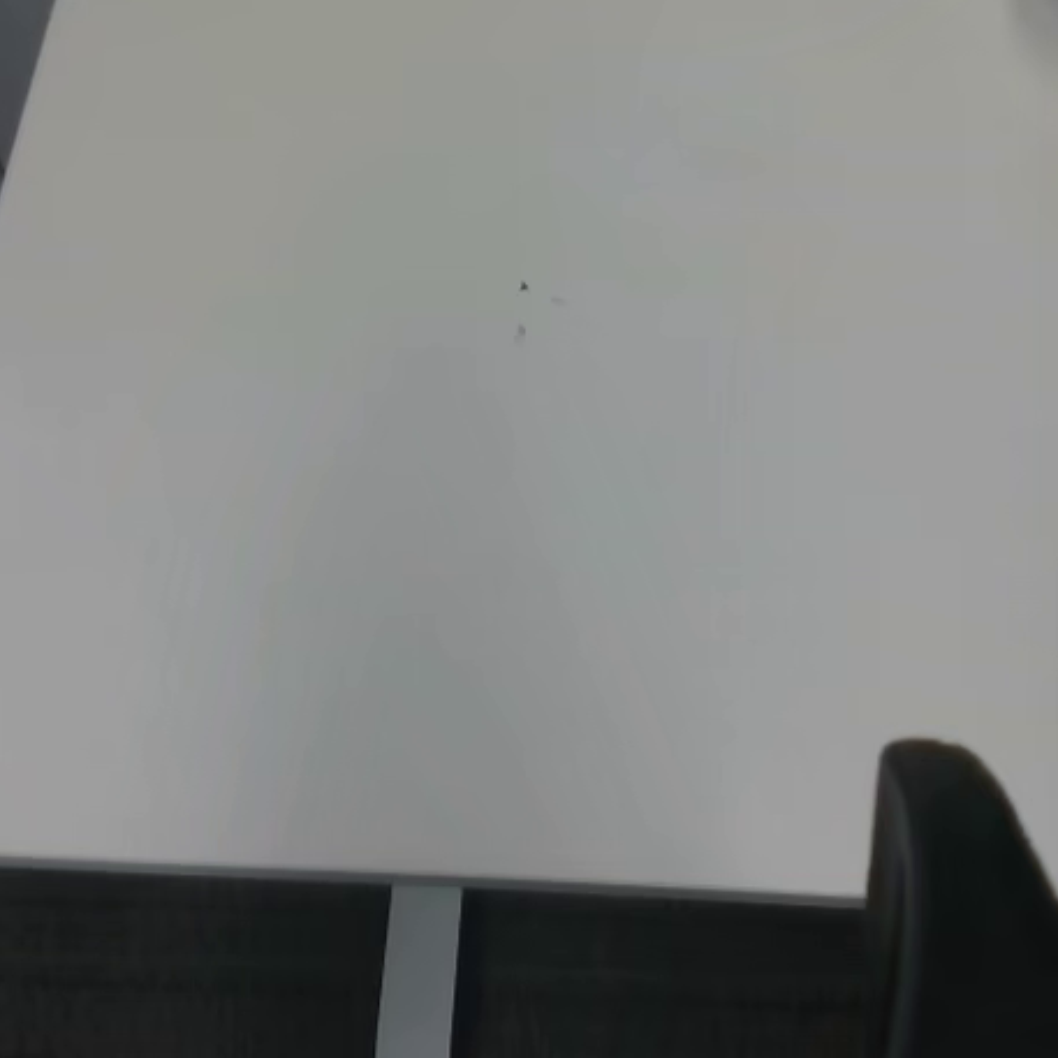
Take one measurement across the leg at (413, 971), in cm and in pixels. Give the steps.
True size ≈ 6.4 cm
Edge pixels: (383, 969), (455, 975)
Apparent size = √((455 − 383)² + (975 − 969)²) = 72 px
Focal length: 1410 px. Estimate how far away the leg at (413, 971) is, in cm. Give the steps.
Depth = focal length × true size / apparent size = 1410 × 6.4 / 72 = 125.3 cm
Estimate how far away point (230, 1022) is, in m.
1.26
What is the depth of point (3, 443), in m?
0.54
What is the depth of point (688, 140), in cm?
60.1
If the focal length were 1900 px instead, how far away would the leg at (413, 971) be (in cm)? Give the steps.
Depth = focal length × true size / apparent size = 1900 × 6.4 / 72 = 168.9 cm
